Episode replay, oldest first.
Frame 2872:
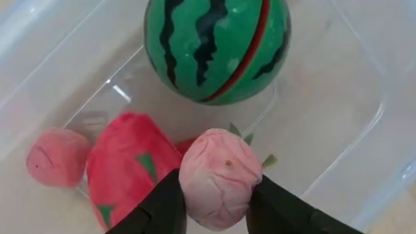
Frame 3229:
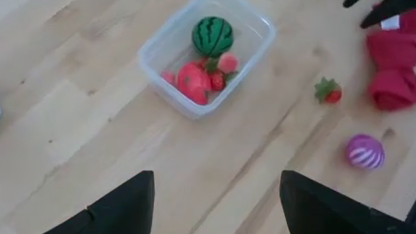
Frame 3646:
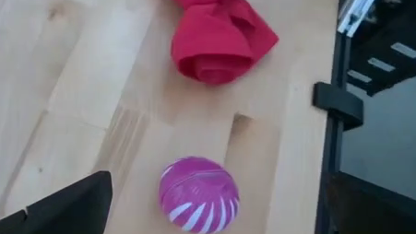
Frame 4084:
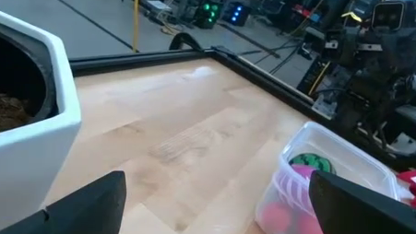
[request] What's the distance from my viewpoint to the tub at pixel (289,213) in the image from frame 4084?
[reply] About 11.1 inches
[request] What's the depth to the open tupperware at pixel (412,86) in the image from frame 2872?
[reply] About 7.9 inches
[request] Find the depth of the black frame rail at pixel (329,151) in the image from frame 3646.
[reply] About 11.0 inches
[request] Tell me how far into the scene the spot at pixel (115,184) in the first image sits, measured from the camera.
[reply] About 4.8 inches
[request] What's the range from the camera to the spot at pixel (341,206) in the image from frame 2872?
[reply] About 7.9 inches
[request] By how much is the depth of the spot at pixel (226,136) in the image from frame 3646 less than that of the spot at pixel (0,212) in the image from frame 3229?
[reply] 4.2 inches
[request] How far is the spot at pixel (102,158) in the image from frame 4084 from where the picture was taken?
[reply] About 11.7 inches
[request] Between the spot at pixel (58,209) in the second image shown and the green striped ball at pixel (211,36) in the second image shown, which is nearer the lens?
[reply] The spot at pixel (58,209) in the second image shown
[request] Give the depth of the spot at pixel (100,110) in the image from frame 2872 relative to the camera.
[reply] About 6.3 inches
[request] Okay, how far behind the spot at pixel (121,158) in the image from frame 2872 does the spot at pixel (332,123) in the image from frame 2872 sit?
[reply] About 2.7 inches
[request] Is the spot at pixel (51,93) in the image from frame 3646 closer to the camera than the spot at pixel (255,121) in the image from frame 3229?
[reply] Yes
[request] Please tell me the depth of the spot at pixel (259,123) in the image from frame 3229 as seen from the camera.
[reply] About 18.0 inches
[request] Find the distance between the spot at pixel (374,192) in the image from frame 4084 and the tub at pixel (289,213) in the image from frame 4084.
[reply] About 8.2 inches
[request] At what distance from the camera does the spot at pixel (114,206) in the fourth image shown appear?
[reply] About 3.7 inches
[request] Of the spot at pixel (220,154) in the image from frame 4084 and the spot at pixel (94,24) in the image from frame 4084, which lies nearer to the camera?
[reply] The spot at pixel (220,154) in the image from frame 4084
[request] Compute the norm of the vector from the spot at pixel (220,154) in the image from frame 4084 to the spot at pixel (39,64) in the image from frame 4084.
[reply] About 11.3 inches
